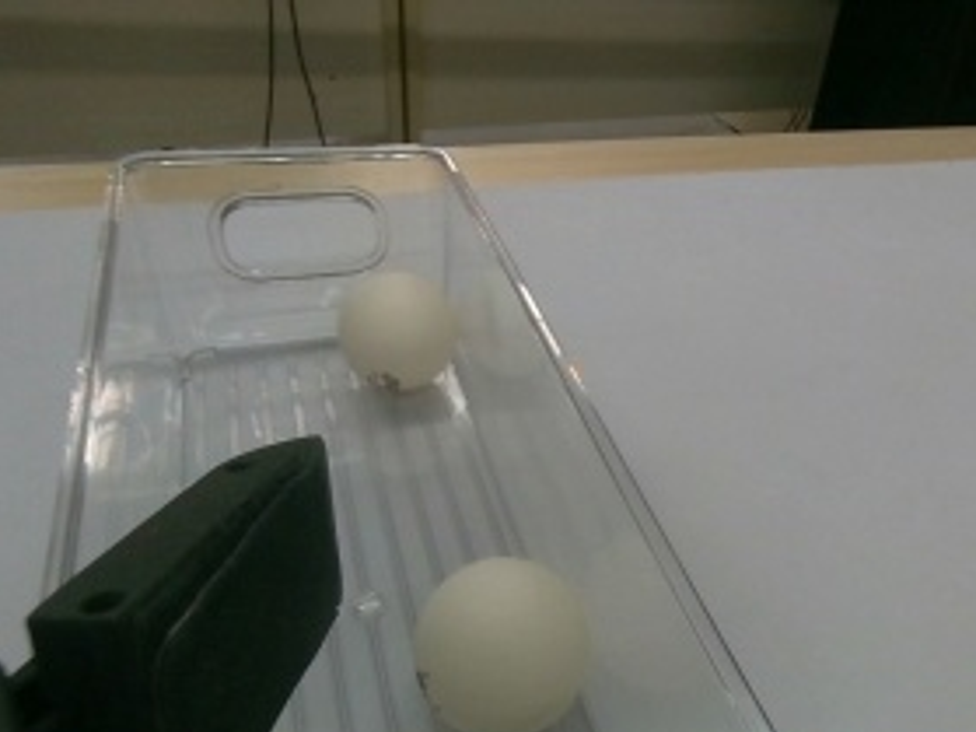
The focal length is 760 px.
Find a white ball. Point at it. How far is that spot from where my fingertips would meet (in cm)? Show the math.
Where the fingertips would meet: at (663, 471), depth ≈ 11.4 cm
White ball: at (400, 327), depth ≈ 25.6 cm
Forward = object depth - fingertip depth = 25.6 - 11.4 = 14.2 cm
Right of the fingertips ≈ -7.6 cm
Down from the fingertips ≈ -3.9 cm
Total distance = √(forward² + right² + down²) = √(14.2² + (-7.6)² + (-3.9)²) = 16.6 cm
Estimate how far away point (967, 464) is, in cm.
28.5
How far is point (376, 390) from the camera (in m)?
0.271
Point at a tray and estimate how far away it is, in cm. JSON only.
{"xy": [477, 464], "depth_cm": 25.1}
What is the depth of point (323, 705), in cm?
18.6
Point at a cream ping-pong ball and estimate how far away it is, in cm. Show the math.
Position in the image: (501, 625)
Opposite edges: (414, 649), (589, 649)
Apparent size = 589 - 414 = 175 px
Physical size ≈ 3.8 cm
Distance = focal length · physical size / apparent size = 760 · 3.8 / 175 = 16.5 cm
